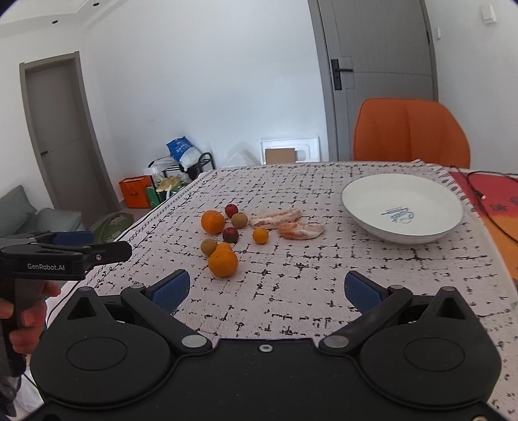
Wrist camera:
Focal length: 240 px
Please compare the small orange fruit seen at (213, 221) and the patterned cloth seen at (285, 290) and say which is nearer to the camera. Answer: patterned cloth
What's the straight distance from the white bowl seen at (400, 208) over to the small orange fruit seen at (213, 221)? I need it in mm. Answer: 315
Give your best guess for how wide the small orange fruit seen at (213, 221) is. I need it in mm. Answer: 41
